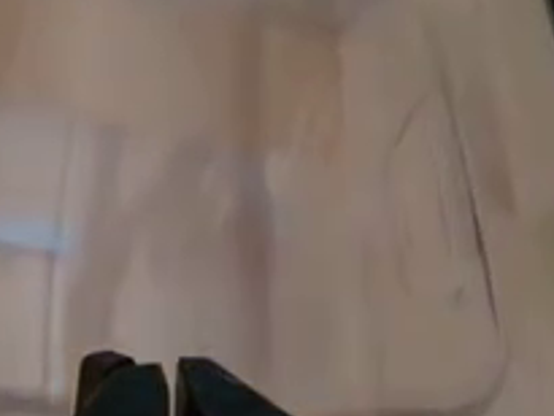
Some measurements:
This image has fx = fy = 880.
Looking at this photo, what's the depth of the point at x=328, y=139? No need to be exact. Reply in plain English. -> Looks like 43 centimeters.
Less than 20 centimeters between the lens and the point at x=552, y=160? Answer yes or no. -> no
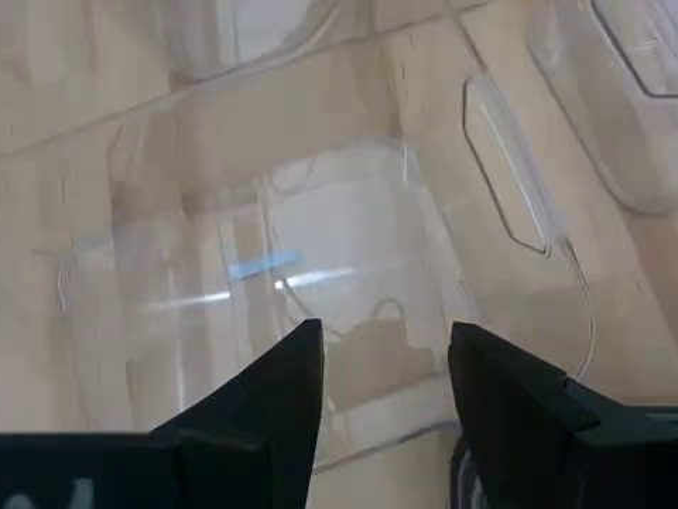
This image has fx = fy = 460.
Looking at this photo, what's the depth of the point at x=418, y=437? No need to be exact. Reply in plain English. -> Looks like 24 centimeters.
Less than 40 centimeters between the lens and the point at x=543, y=273? Answer yes or no. -> yes
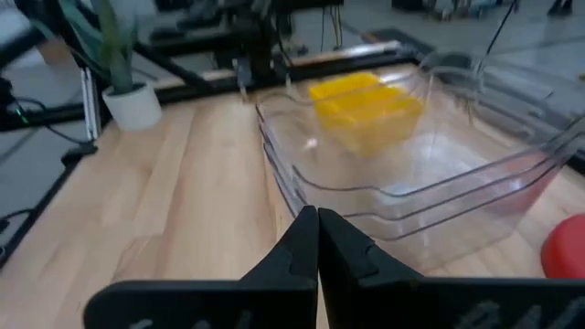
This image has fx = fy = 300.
Looking at this photo, what's the depth of the point at x=23, y=244? No need to be exact. Reply in plain English. -> Looks like 37 centimeters.
Less than 50 centimeters between the lens and the point at x=440, y=224? Answer yes or no. -> yes
